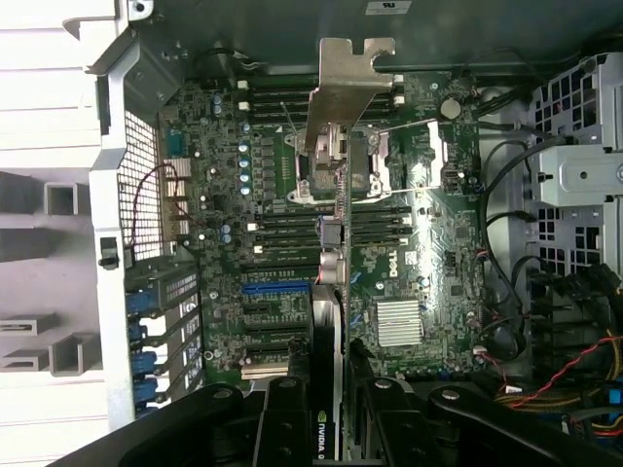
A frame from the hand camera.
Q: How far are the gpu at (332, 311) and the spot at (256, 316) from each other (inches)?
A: approx. 10.0 inches
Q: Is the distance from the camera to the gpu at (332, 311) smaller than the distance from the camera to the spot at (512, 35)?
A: yes
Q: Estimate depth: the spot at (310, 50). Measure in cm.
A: approx. 33.0 centimeters
